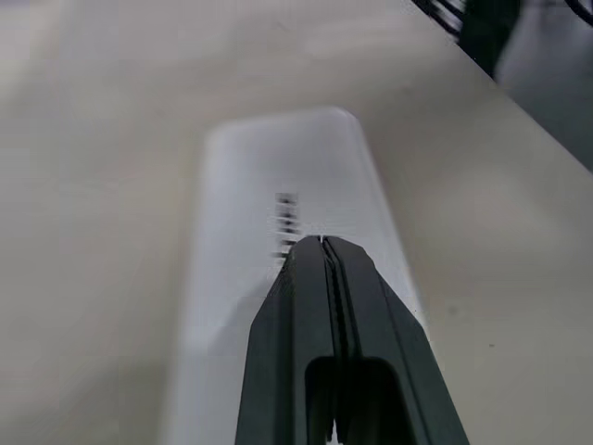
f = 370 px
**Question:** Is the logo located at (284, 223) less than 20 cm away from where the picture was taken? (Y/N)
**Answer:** Y

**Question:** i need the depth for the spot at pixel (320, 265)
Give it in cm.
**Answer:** The spot at pixel (320, 265) sits about 7.5 cm away.

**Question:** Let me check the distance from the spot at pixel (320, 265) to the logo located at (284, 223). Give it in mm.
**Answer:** It comes to 65 mm.

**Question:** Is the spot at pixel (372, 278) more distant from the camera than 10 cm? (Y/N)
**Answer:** N

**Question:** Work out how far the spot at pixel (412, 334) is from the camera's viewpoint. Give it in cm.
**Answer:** Close to 6.4 cm.

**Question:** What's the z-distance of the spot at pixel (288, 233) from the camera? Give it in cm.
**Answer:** 13.6 cm.

